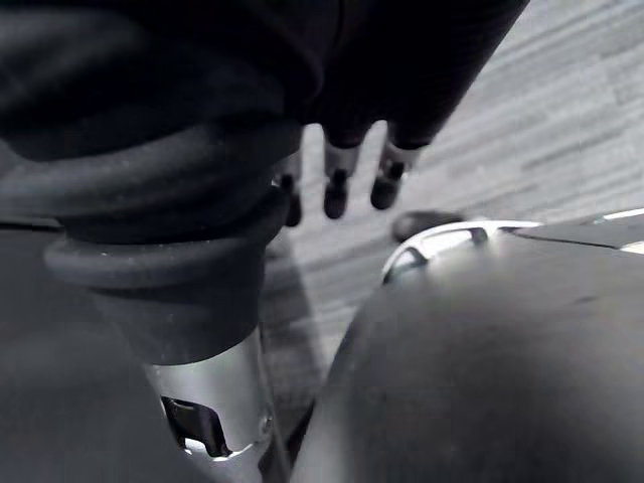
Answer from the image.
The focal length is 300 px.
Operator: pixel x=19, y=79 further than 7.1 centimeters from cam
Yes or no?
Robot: No
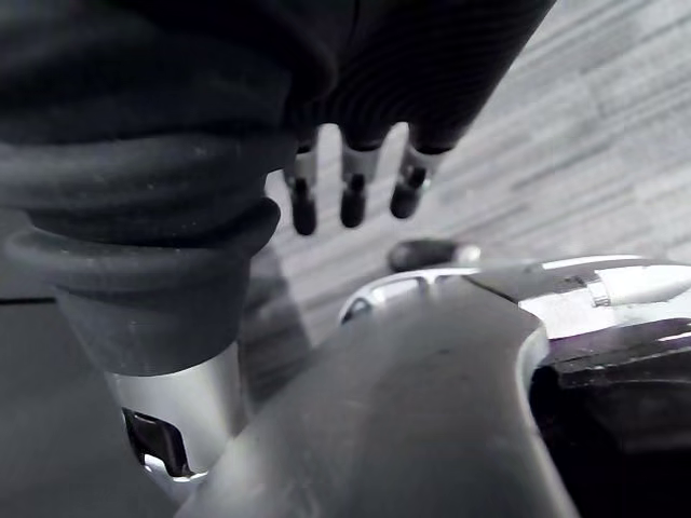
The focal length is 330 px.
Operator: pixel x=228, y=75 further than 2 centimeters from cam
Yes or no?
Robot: Yes
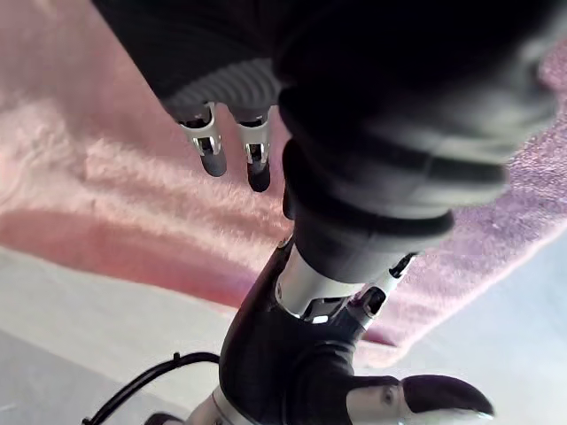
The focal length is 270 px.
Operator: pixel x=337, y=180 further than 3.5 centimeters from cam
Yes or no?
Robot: Yes
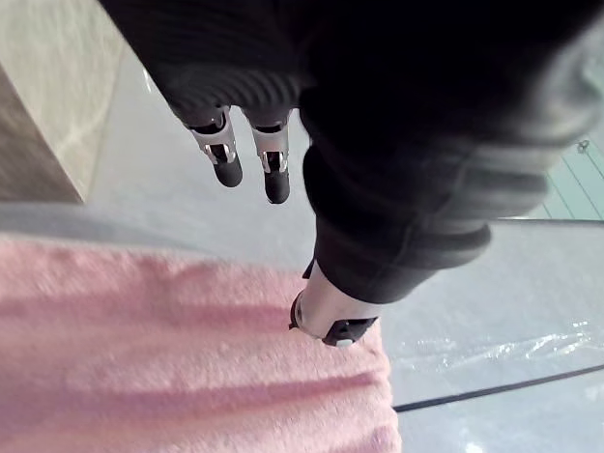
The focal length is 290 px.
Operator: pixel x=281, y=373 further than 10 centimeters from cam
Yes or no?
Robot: Yes
